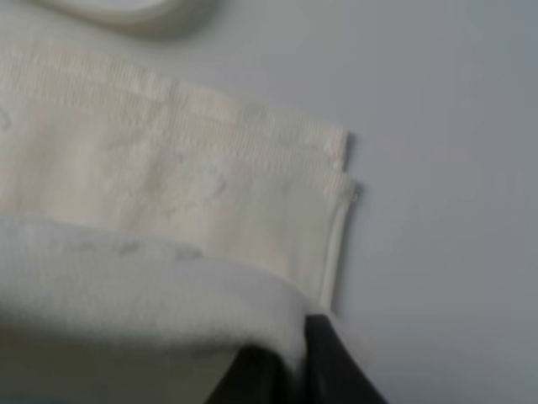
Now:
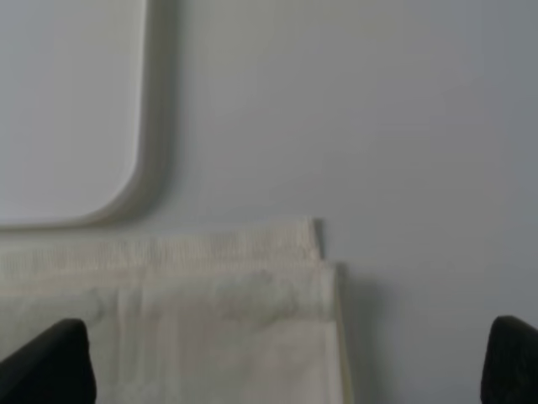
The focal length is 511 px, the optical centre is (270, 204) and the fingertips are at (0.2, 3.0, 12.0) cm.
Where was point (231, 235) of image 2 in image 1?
[260, 110]
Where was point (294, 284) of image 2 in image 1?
[312, 184]
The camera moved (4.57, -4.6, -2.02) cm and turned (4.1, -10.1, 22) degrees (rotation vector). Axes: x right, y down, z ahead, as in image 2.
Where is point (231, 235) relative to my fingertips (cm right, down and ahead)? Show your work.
Match in image 1: (260, 110)
Lens distortion: small
Without the rotation = (260, 110) rotated by (-4.1, 10.1, -22) degrees = (321, 140)
Disparity in y = 140 - 235 = -95 px
Pixels from centre = 140 - 204 = -64 px
Depth = (focal length · move down - pixels from centre · move ahead) / disparity = (511 · (-4.6) - (-64) · (-2.02)) / (-95) = (-2350.6 - 129.28) / (-95) = -2479.88 / (-95) = 26.1 cm
Right of the camera = (x - centre x) · depth / focal length = (231 - 270) · 26.1 / 511 = -2.0 cm
Down from the camera = (y - centre y) · depth / focal length = (235 - 204) · 26.1 / 511 = 1.6 cm
Offset = (right, down, depth) - fingertips = (-2.0, 1.6, 26.1) - (0.2, 3.0, 12.0) = (-2.2, -1.4, 14.1) cm
Is that point where the fingertips would close? no
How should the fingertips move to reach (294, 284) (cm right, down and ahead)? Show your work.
Match in image 1: (312, 184)
Lens distortion: small
Without the rotation = (312, 184) rotated by (-4.1, 10.1, -22) degrees = (399, 188)
Disparity in x = 399 - 294 = 105 px
Pixels from centre = 399 - 270 = 129 px
Depth = (focal length · move right - pixels from centre · move ahead) / disparity = (511 · 4.57 - 129 · (-2.02)) / 105 = (2335.27 - (-260.58)) / 105 = 2595.85 / 105 = 24.7 cm
Right of the camera = (x - centre x) · depth / focal length = (294 - 270) · 24.7 / 511 = 1.2 cm
Down from the camera = (y - centre y) · depth / focal length = (284 - 204) · 24.7 / 511 = 3.9 cm
Offset = (right, down, depth) - fingertips = (1.2, 3.9, 24.7) - (0.2, 3.0, 12.0) = (1.0, 0.9, 12.7) cm
Is that point where the fingertips would close? no
